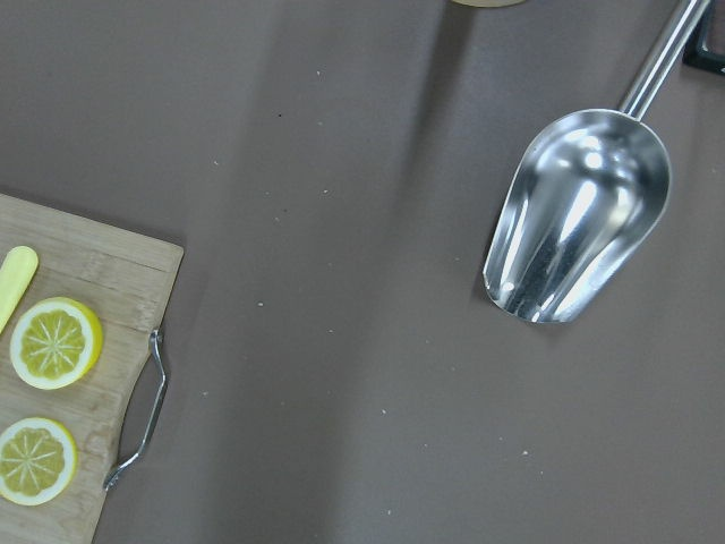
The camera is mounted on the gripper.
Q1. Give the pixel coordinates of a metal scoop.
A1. (579,217)

